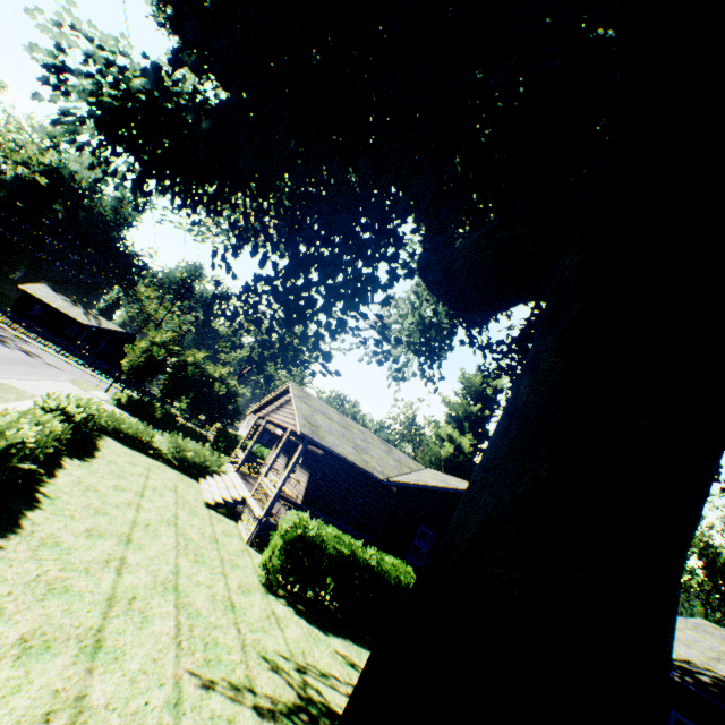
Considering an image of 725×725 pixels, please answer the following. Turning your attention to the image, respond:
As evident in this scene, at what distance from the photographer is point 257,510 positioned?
563 inches

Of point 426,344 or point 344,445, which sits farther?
point 344,445

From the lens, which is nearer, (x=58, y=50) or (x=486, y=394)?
(x=58, y=50)

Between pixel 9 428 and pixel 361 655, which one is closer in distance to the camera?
pixel 9 428

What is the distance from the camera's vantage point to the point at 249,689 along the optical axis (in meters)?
6.30

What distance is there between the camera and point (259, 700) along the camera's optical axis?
20.2 feet

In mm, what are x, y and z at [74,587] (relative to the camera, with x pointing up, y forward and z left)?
(-3950, 6367, 5064)

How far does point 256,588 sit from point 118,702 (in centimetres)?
593

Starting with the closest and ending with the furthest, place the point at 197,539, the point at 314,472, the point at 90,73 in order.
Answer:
the point at 90,73 → the point at 197,539 → the point at 314,472

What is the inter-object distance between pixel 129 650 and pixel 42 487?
19.2ft

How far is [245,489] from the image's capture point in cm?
1697

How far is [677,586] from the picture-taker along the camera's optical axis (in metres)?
2.00

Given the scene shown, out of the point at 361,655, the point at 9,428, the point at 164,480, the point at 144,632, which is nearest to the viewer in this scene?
the point at 144,632

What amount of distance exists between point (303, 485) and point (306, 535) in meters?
13.8

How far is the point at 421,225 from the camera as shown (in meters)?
11.0

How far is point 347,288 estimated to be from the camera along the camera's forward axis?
18.3 ft

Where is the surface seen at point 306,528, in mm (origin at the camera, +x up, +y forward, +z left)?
(-5100, 11141, 1723)

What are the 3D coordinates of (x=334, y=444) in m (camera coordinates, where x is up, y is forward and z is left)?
(-3.45, 15.23, 1.17)

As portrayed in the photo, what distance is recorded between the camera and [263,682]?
6656 mm

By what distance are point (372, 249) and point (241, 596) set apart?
925 cm

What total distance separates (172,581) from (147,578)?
0.62 m

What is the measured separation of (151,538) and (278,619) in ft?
13.1

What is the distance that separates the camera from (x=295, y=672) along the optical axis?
749 centimetres
